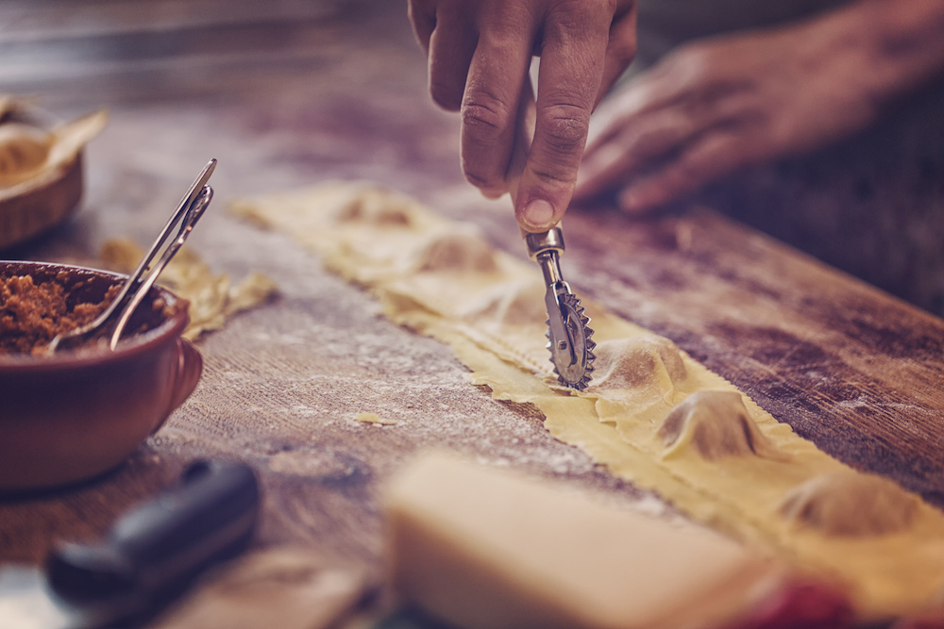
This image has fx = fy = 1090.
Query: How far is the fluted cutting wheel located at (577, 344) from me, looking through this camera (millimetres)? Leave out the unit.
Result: 405
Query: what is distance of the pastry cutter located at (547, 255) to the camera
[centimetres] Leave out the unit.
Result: 40.4
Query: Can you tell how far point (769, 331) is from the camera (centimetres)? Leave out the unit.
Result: 47.3
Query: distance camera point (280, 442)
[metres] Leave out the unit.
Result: 0.376
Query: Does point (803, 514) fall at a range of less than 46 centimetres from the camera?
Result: Yes
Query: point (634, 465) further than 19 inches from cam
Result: No
